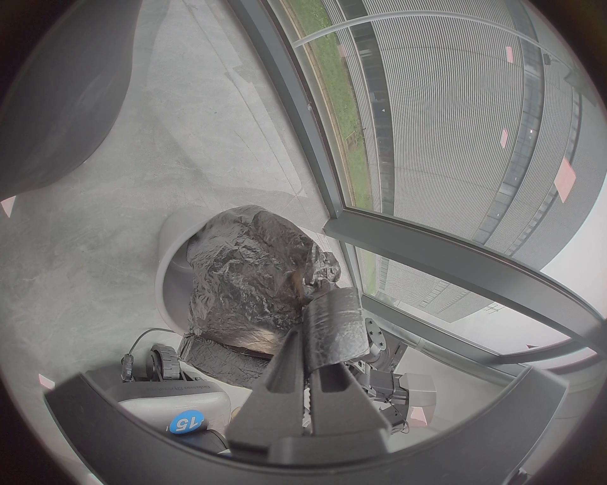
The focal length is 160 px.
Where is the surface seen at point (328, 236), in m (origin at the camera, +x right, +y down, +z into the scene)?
(0.136, -0.034, 0.870)

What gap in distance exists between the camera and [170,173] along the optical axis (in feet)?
0.923

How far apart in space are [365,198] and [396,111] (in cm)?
38.7

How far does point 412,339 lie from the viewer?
1.554 m

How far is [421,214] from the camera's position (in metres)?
0.543

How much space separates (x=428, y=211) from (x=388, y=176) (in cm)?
19.9

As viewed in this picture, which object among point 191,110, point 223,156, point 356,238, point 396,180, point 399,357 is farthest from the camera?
point 399,357

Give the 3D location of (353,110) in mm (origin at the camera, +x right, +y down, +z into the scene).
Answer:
(147, -388, 387)

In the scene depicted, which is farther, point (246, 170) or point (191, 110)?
point (246, 170)

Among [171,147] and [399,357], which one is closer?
[171,147]

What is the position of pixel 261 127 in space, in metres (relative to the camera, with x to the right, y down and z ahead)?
(-0.117, -0.329, 0.398)

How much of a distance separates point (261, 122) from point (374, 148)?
0.354 meters

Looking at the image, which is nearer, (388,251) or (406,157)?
(406,157)

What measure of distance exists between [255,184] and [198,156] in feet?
0.587

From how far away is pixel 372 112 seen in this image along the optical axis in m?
0.359

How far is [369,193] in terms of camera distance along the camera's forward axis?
63.8cm

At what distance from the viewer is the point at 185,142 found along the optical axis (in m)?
0.279

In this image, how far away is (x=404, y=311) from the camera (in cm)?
166.2

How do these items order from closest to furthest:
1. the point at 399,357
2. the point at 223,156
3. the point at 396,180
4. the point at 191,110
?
the point at 191,110
the point at 223,156
the point at 396,180
the point at 399,357

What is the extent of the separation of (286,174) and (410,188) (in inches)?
16.94

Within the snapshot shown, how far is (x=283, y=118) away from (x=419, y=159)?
43.2cm

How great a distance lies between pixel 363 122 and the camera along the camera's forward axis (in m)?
0.402

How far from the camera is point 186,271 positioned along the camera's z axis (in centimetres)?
36.2
